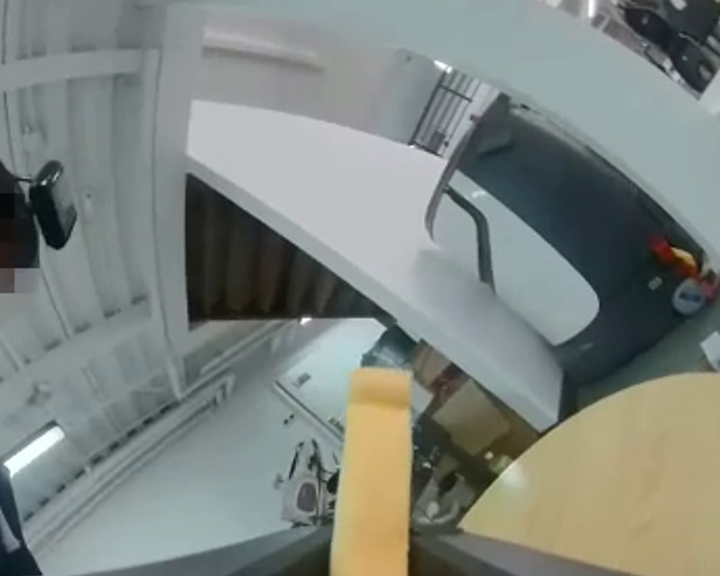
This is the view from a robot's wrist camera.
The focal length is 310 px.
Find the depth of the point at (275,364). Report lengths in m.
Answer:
3.77 metres.
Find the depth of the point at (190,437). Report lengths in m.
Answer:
2.70 metres.
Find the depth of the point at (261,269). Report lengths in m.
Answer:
2.40 metres.
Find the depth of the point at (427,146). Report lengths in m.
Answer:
5.99 metres.
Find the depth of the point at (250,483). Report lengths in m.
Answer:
2.55 metres.
